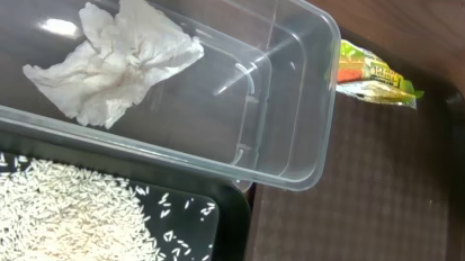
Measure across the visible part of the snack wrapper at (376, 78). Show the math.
Actual size: about 5.1 cm
Edge pixels: (366, 101), (384, 62)
Size in pixels = sqrt((384 - 366)^2 + (101 - 62)^2) = 43 px
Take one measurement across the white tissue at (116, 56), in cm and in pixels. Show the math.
Actual size: about 10.1 cm
Edge pixels: (62, 111), (161, 13)
Size in pixels = sqrt((161 - 62)^2 + (111 - 13)^2) = 139 px
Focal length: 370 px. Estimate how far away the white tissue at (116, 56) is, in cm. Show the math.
Distance from the camera = focal length * actual size / size in pixels = 370 * 10.1 / 139 = 26.9 cm
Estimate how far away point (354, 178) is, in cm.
39.8
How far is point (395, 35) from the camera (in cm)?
45.4
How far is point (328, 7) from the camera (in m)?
0.41
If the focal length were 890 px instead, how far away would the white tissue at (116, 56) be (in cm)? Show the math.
Distance from the camera = focal length * actual size / size in pixels = 890 * 10.1 / 139 = 64.7 cm
